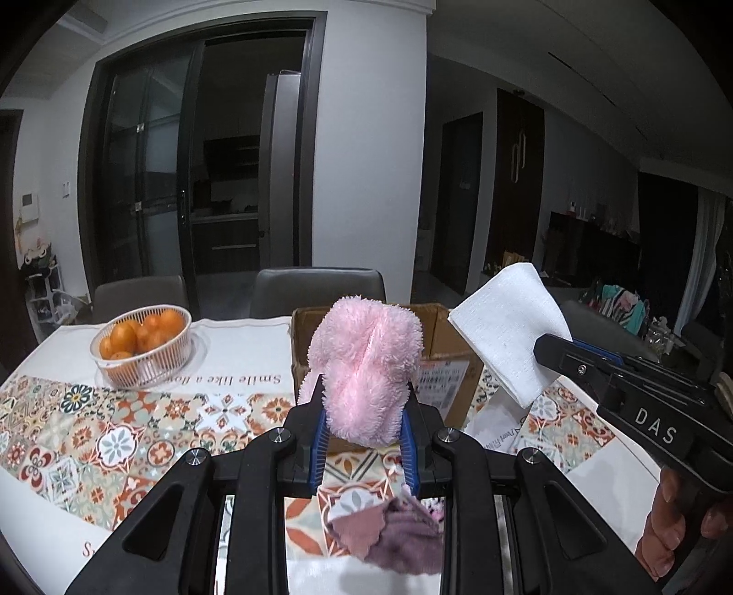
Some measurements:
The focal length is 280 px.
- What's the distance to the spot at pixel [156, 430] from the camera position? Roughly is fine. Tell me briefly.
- It's about 33 centimeters away.
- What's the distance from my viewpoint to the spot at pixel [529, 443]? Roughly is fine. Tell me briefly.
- 35 centimeters.
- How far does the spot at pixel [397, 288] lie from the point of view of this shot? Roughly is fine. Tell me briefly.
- Depth: 167 centimeters.
